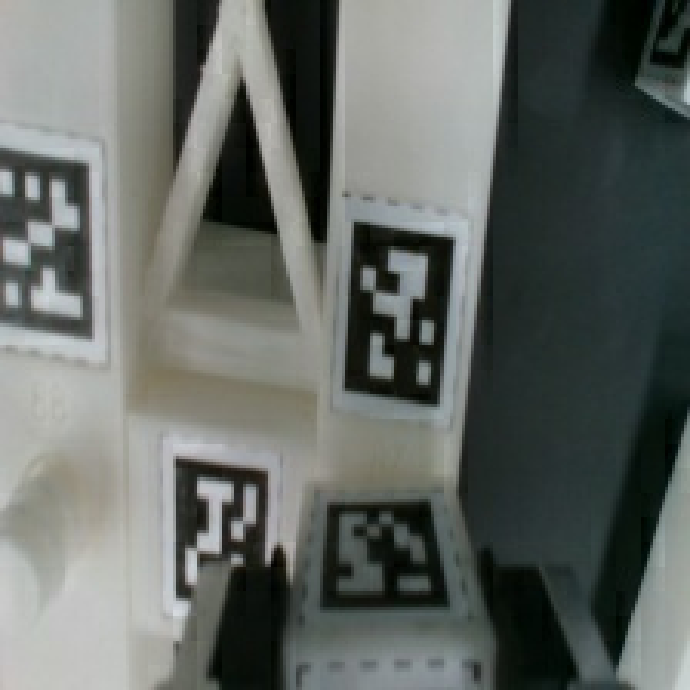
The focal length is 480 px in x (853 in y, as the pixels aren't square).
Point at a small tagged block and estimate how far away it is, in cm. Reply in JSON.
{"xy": [220, 500], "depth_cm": 11.1}
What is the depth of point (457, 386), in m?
0.105
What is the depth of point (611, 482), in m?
0.215
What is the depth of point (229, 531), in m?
0.112
